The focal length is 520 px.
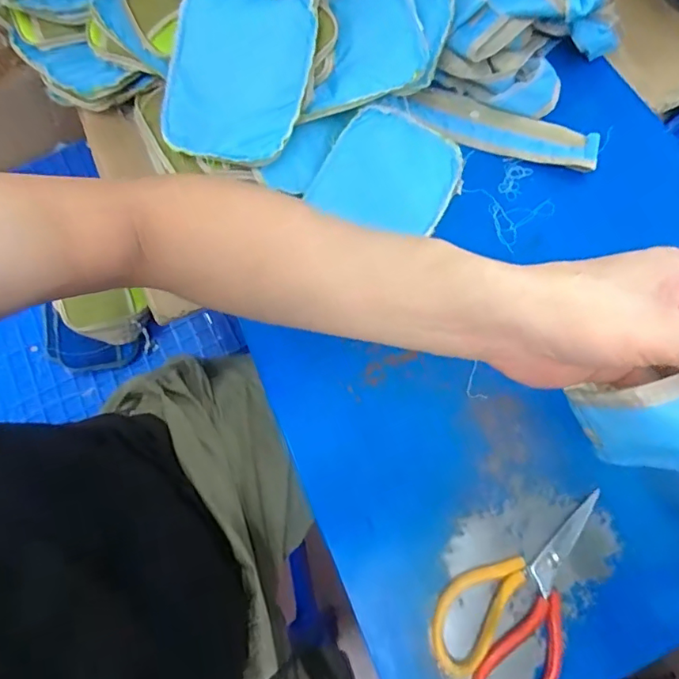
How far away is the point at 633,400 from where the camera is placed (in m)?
0.268

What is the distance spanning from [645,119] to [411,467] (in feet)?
1.740

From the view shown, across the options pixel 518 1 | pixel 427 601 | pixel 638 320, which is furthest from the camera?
pixel 518 1

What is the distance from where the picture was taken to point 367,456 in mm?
545

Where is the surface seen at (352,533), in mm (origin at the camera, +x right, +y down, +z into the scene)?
(13, 187, 529)

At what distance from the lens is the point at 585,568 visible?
0.473 m

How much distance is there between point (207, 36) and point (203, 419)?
407mm

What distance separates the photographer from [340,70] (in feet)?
1.847

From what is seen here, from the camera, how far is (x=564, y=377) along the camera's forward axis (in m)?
0.275

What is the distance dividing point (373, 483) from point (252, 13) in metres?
0.502

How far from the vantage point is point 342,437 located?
55.9cm

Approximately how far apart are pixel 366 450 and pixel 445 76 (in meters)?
0.444

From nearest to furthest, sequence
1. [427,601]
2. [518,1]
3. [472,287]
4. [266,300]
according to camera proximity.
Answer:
1. [472,287]
2. [266,300]
3. [427,601]
4. [518,1]

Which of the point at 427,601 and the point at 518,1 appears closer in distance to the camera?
the point at 427,601

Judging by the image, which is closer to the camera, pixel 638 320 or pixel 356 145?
pixel 638 320

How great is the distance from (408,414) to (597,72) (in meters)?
0.500

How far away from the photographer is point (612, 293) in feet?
0.740

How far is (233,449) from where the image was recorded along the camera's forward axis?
584mm

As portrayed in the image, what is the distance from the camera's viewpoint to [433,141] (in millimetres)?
559

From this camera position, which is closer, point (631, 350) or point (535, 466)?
point (631, 350)

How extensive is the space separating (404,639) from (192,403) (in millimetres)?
297

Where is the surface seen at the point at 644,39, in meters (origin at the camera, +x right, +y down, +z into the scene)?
(0.442, -0.433, 0.700)

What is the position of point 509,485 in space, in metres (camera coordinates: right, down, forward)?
(0.159, 0.134, 0.500)
